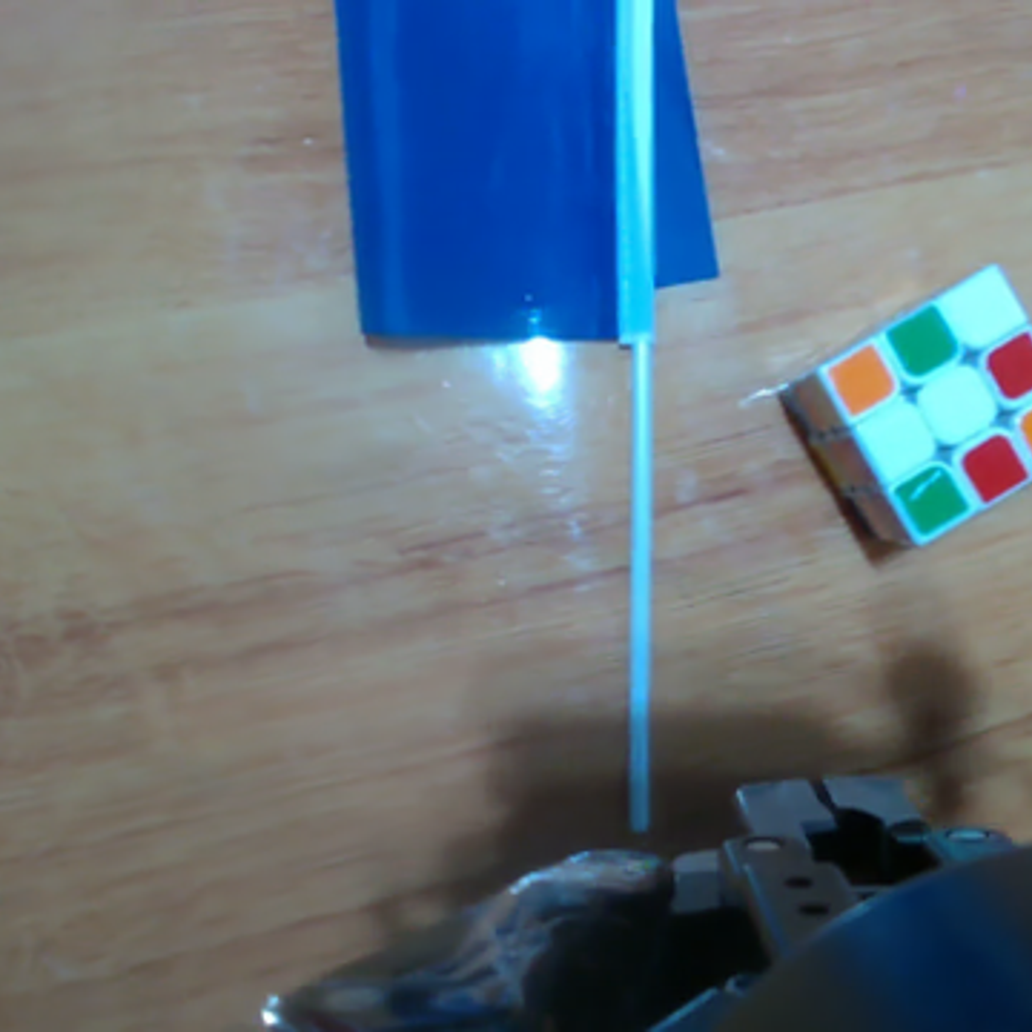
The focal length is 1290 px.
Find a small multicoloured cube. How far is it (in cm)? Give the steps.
Location: (941, 417)
Edges: (886, 325), (991, 506)
Span in pixels = √((991 − 886)² + (506 − 325)²) = 209 px
True span ≈ 5.5 cm
Distance = focal length × true span ÷ span in pixels = 1290 × 5.5 ÷ 209 = 33.9 cm
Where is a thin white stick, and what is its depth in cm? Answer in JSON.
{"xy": [629, 170], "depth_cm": 38.9}
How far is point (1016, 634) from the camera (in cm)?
40.3
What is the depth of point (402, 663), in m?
0.393
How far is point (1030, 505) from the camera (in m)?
0.402
